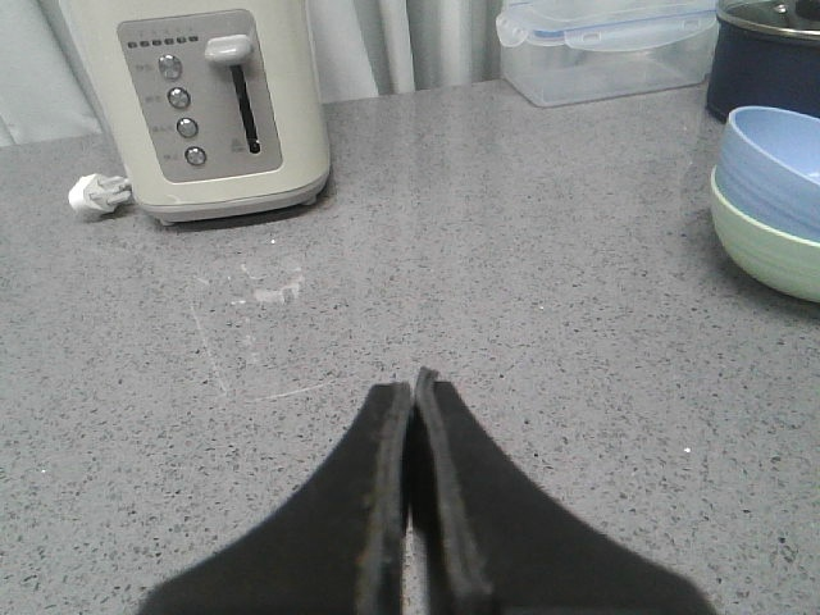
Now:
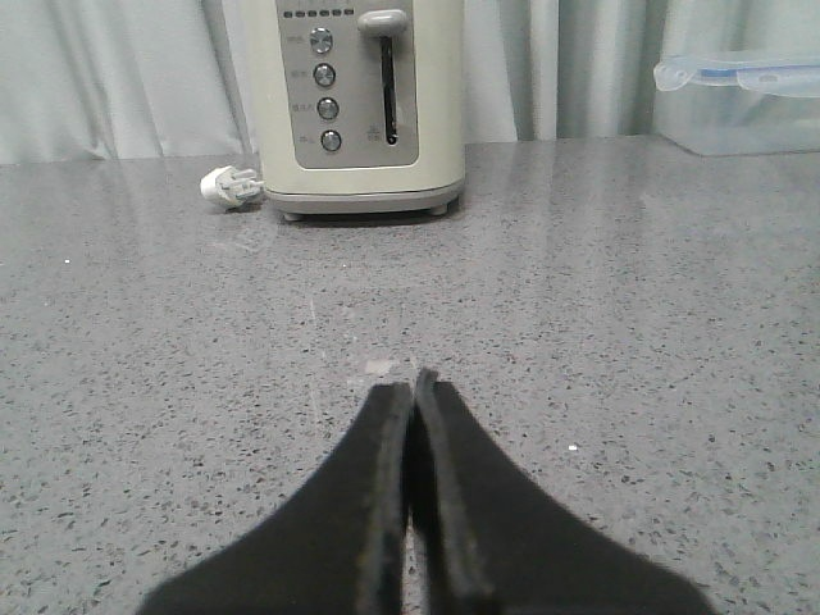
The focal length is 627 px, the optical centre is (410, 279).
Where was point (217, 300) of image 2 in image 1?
[113, 334]
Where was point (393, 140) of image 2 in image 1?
[257, 150]
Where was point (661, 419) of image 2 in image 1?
[493, 409]
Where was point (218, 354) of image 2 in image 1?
[126, 396]
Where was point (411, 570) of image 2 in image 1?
hidden
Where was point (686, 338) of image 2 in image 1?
[515, 326]
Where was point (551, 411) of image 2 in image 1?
hidden
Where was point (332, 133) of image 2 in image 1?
[196, 150]
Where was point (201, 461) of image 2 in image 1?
[134, 509]
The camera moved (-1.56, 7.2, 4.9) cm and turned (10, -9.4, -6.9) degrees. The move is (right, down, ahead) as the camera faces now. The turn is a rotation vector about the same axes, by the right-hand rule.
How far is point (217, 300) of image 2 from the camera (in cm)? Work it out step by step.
In image 1: (113, 334)
Lens distortion: small
Without the rotation = (113, 334) rotated by (-10, 9.4, 6.9) degrees = (214, 411)
Disparity in y = 411 - 300 = 111 px
Pixels from centre = 411 - 279 = 132 px
Depth = (focal length * move down - pixels from centre * move ahead) / disparity = (627 * 7.2 - 132 * 4.9) / 111 = (4514.4 - 646.8) / 111 = 3867.6 / 111 = 34.8 cm
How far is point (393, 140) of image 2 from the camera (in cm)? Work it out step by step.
In image 1: (257, 150)
Lens distortion: small
Without the rotation = (257, 150) rotated by (-10, 9.4, 6.9) degrees = (374, 252)
Disparity in y = 252 - 140 = 112 px
Pixels from centre = 252 - 279 = -27 px
Depth = (focal length * move down - pixels from centre * move ahead) / disparity = (627 * 7.2 - (-27) * 4.9) / 112 = (4514.4 - (-132.3)) / 112 = 4646.7 / 112 = 41.5 cm
